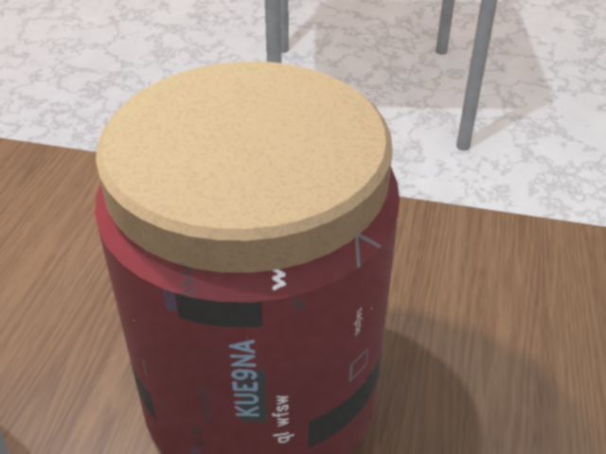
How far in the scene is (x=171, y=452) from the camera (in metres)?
0.26

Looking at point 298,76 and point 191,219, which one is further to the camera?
point 298,76

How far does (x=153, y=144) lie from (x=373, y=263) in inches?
2.67

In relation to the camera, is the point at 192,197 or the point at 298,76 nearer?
the point at 192,197

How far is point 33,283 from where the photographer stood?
1.101 feet

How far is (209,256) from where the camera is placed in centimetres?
18.6

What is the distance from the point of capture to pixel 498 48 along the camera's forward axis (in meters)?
1.84

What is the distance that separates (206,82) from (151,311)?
7.2cm

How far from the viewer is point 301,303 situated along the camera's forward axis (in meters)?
0.20

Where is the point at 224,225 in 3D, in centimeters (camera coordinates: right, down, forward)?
(-1.9, 0.0, 18.3)

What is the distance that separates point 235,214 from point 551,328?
0.18 metres

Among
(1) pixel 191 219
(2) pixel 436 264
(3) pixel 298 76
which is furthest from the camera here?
(2) pixel 436 264

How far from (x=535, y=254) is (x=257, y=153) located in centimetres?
19.1

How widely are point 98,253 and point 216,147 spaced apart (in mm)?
164

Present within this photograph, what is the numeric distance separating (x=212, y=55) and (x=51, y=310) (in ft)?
5.12

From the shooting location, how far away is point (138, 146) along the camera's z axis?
0.675 feet

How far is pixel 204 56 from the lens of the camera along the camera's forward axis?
5.942 feet

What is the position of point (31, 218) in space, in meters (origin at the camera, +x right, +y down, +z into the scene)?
(-0.131, -0.004, 0.367)

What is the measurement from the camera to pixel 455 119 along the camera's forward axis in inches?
63.78

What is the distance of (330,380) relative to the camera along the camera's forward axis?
0.23 meters

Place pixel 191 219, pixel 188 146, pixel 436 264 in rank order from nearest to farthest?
pixel 191 219 < pixel 188 146 < pixel 436 264

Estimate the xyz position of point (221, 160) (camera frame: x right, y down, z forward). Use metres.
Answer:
(-0.022, -0.018, 0.201)
